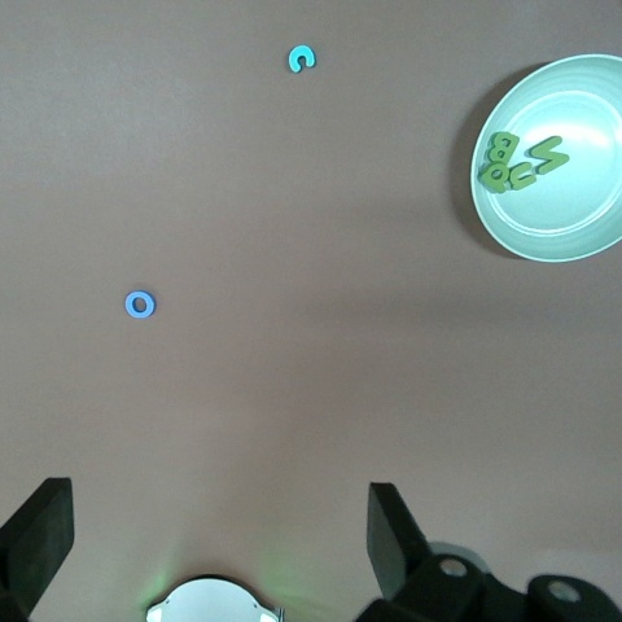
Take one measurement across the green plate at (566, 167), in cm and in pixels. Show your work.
Actual size ≈ 19.6 cm
Edges: (567, 58), (567, 259)
Apparent size = 259 - 58 = 201 px
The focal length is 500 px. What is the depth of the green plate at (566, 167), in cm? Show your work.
Depth = focal length × actual size / apparent size = 500 × 19.6 / 201 = 48.8 cm
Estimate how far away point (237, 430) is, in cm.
63.0
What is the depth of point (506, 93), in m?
0.501
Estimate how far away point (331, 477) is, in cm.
64.8
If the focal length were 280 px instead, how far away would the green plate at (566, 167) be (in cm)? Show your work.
Depth = focal length × actual size / apparent size = 280 × 19.6 / 201 = 27.3 cm
